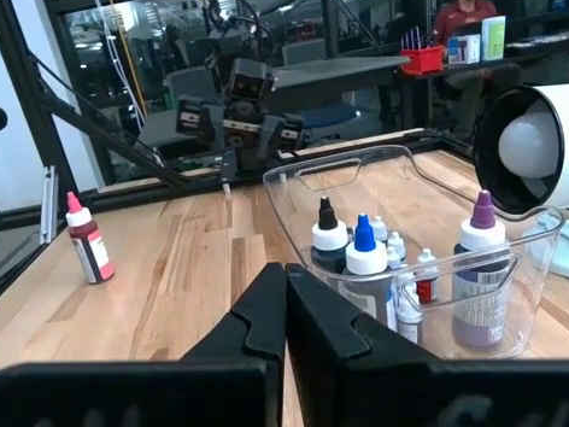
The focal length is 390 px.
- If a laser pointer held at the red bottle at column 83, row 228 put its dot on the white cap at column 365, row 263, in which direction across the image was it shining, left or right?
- right
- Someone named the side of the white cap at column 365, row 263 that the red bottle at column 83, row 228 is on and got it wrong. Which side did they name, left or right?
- right
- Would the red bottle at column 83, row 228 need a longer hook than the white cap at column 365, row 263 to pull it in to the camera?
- yes
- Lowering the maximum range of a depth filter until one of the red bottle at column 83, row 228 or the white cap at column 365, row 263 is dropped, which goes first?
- the red bottle
